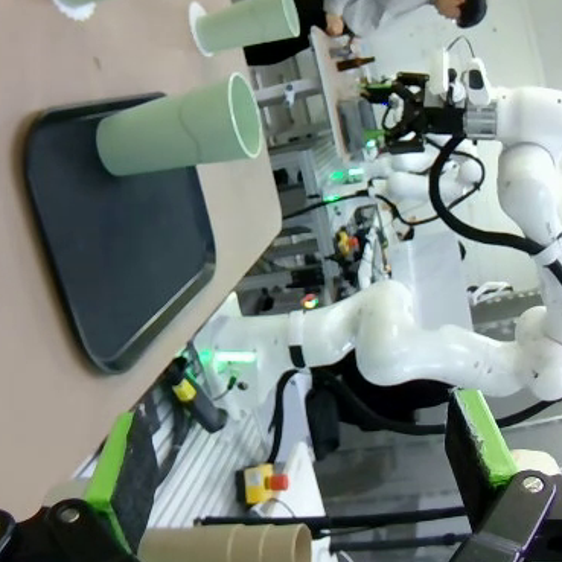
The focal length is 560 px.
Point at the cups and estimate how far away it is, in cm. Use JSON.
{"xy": [183, 125], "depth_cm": 52.2}
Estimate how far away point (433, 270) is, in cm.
250.4
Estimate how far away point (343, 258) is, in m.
2.493
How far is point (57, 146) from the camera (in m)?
0.501
